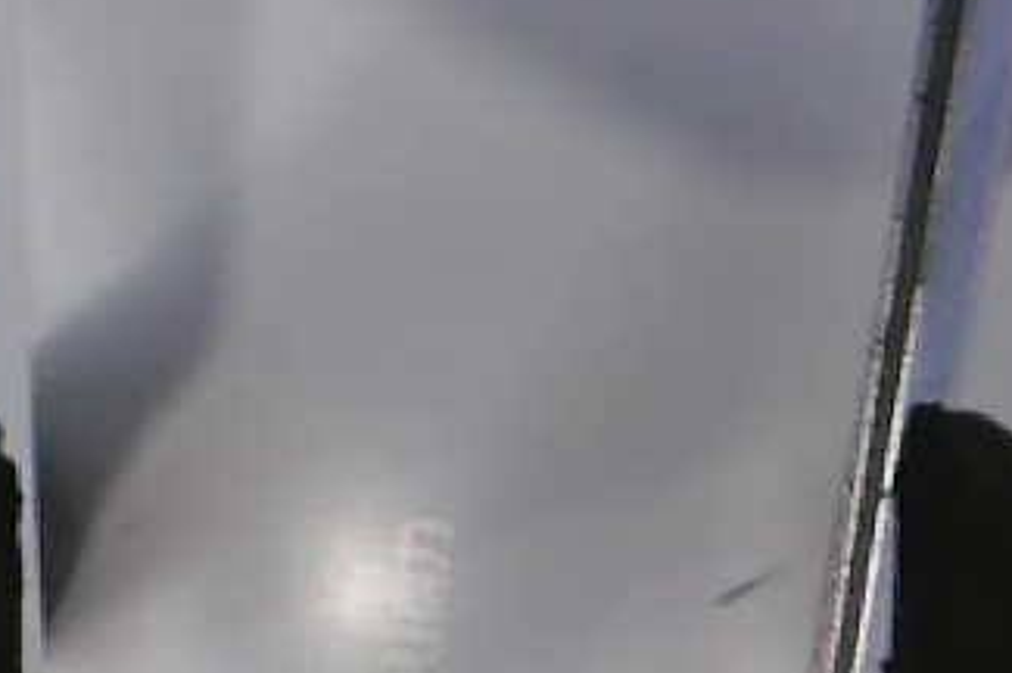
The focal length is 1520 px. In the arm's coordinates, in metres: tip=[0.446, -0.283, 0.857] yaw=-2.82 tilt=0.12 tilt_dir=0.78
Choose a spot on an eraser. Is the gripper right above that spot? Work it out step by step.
Eraser: at (456, 378)
Where the gripper would land: (447, 511)
Gap right in the picture: about 0.002 m
Gap up in the picture: about 0.017 m
Picture right, in the arm's axes = (cos(yaw), sin(yaw)) = (cos(-2.82), sin(-2.82)) = (-0.949, -0.316)
Picture up, in the arm's axes = (-sin(yaw), cos(yaw)) = (0.316, -0.949)
Move = gap right * picture right + gap up * picture up = 0.002 * (-0.949, -0.316) + 0.017 * (0.316, -0.949) = (0.003, -0.017) m
New position = tip + move = (0.446, -0.283) + (0.003, -0.017) = (0.449, -0.300) m
Distance to move = sqrt(0.003^2 + (-0.017)^2) = 0.017 m
Lined up (within 0.02 m)? 0.017 < 0.02, so yes
